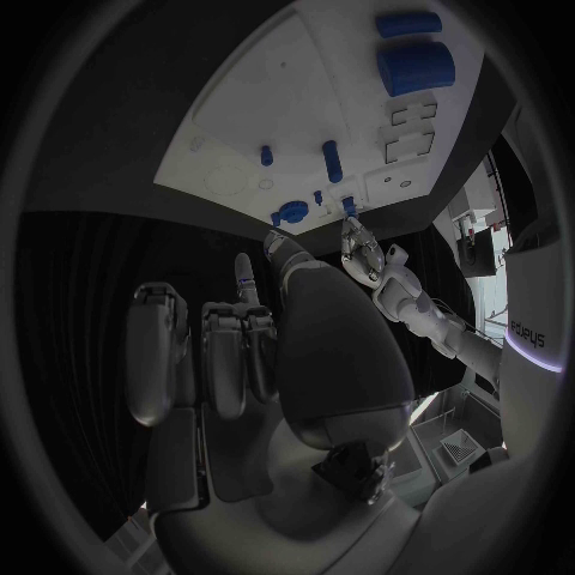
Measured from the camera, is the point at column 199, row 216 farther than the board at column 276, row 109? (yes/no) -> yes
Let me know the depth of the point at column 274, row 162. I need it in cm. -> That's 17 cm.
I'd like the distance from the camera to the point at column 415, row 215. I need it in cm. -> Around 40 cm.
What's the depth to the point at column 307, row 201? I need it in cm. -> Depth: 30 cm.
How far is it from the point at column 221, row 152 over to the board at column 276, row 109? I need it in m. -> My estimate is 0.08 m.
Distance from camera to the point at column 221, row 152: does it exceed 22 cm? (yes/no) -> no
